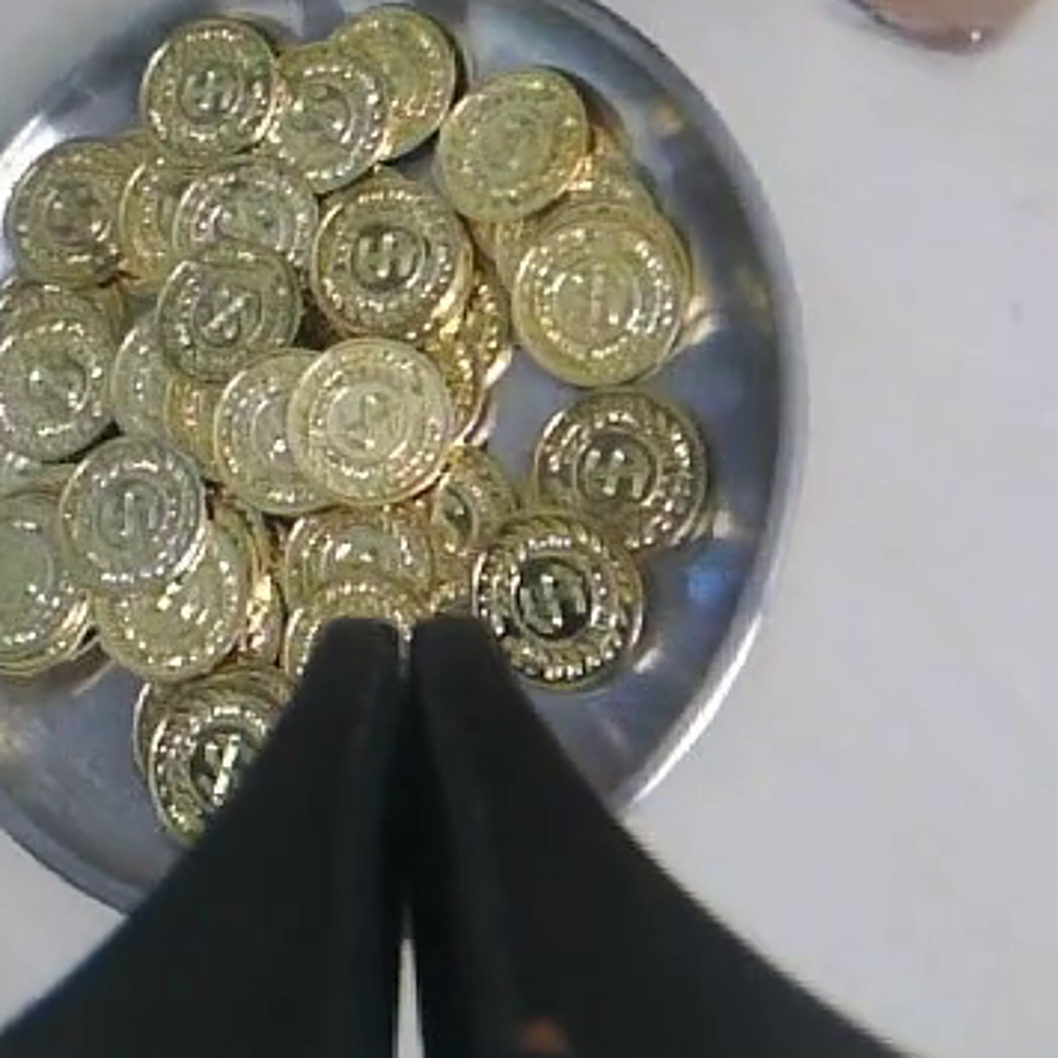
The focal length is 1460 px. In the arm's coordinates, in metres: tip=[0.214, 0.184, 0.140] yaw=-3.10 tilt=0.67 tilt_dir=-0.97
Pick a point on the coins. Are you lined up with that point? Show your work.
Coins: at (337, 384)
Where the gripper would land if lowered vertically: (711, 675)
Offset right in the image ~ -0.075 m
Offset up in the image ~ 0.055 m
Image right, in the arm's axes = (cos(yaw), sin(yaw)) = (cos(-3.10), sin(-3.10)) = (-0.999, -0.042)
Image up, in the arm's axes = (-sin(yaw), cos(yaw)) = (0.042, -0.999)
Move = offset right * image right + offset up * image up = -0.075 * (-0.999, -0.042) + 0.055 * (0.042, -0.999) = (0.077, -0.052) m
Goal = tip + move = (0.214, 0.184) + (0.077, -0.052) = (0.291, 0.132) m
Distance to move = sqrt(0.077**2 + (-0.052)**2) = 0.093 m
Lined up (within 0.02 m)? 0.093 >= 0.02, so no
